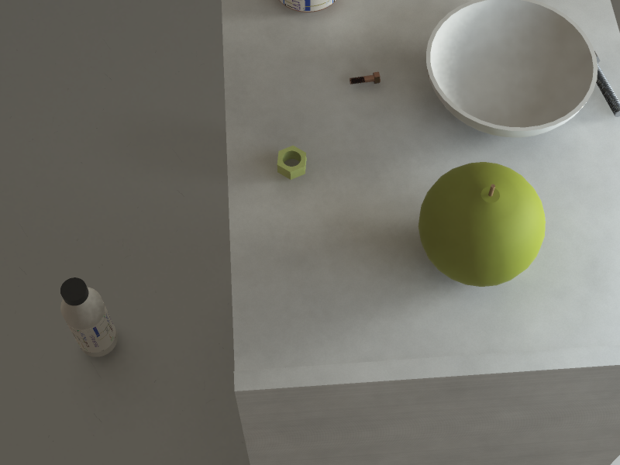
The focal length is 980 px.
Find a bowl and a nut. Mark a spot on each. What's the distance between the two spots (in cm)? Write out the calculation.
Bowl: pixel (511, 67), depth ≈ 72.1 cm
Nut: pixel (288, 155), depth ≈ 68.3 cm
Gap in the image plane ≈ 17.7 cm
Depth gap = 72.1 − 68.3 = 3.8 cm
Total distance = √(gap in the image plane² + depth gap²) = √(17.7² + 3.8²) = 18.1 cm
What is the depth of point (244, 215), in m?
0.666
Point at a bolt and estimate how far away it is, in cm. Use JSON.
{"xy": [366, 79], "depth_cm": 71.4}
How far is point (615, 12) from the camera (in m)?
1.513
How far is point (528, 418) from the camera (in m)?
0.699
